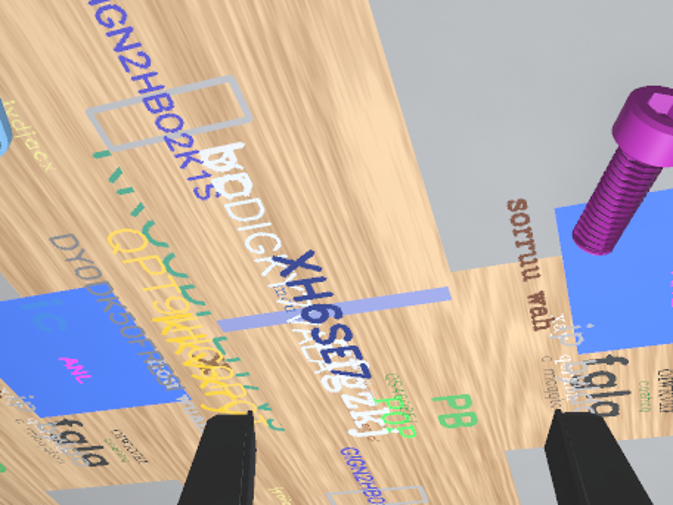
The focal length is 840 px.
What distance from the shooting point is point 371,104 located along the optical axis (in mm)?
283

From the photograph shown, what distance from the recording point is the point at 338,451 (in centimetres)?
44.5

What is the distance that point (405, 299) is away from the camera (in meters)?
0.353

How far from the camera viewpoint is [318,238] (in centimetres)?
33.0

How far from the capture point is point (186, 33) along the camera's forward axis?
268mm

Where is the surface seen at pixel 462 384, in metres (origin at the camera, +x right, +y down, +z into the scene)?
(0.059, 0.062, 0.394)

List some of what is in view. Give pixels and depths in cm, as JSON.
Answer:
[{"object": "bolt", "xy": [638, 161], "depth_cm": 26.9}]

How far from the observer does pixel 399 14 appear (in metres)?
0.258

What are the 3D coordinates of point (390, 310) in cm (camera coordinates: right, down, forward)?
(2.3, 2.5, 35.9)

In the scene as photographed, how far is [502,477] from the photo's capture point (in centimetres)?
45.3

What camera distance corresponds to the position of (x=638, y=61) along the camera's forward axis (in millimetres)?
265
